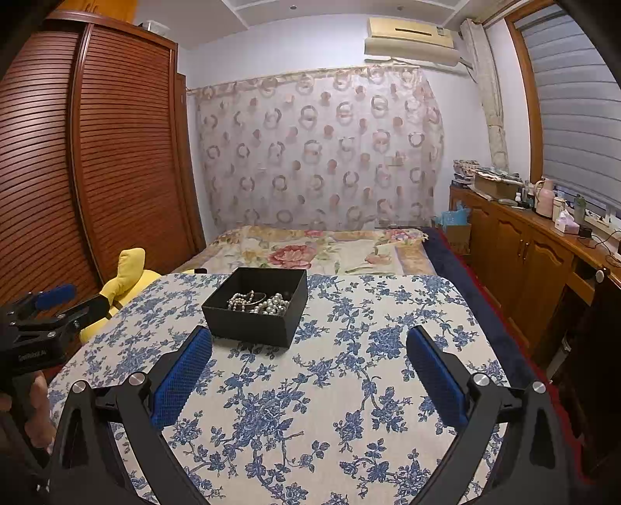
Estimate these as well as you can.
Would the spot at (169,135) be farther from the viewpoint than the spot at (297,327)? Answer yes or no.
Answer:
Yes.
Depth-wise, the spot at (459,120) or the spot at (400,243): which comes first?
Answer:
The spot at (400,243).
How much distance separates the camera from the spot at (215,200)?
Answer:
Roughly 2.27 meters.
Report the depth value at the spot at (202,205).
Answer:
Roughly 2.23 meters.
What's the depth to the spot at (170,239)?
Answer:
Roughly 1.19 meters.
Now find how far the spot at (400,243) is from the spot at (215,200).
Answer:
Roughly 1.85 meters.
